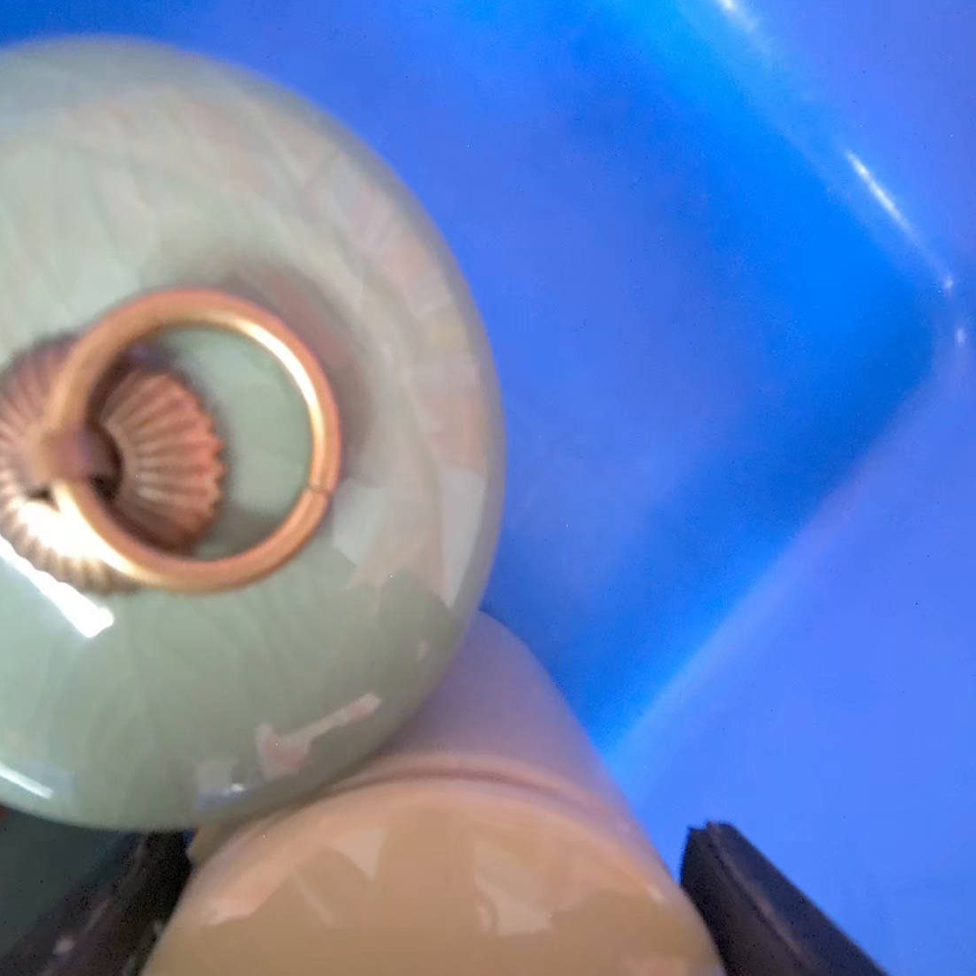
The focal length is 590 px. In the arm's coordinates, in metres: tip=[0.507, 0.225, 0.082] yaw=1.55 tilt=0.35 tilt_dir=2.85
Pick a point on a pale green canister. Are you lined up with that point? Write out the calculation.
Pale green canister: pixel (121, 433)
Where the gripper would land: (426, 685)
Offset right in the picture ~ -0.033 m
Offset up in the picture ~ 0.062 m
Picture right, in the arm's axes = (cos(yaw), sin(yaw)) = (cos(1.55), sin(1.55)) = (0.021, 1.000)
Picture up, in the arm's axes = (-sin(yaw), cos(yaw)) = (-1.000, 0.021)
Move = offset right * picture right + offset up * picture up = -0.033 * (0.021, 1.000) + 0.062 * (-1.000, 0.021) = (-0.063, -0.032) m
Target = tip + move = (0.507, 0.225) + (-0.063, -0.032) = (0.444, 0.193) m
Length of the move = sqrt((-0.063)**2 + (-0.032)**2) = 0.071 m
Lined up (within 0.02 m)? 0.071 >= 0.02, so no
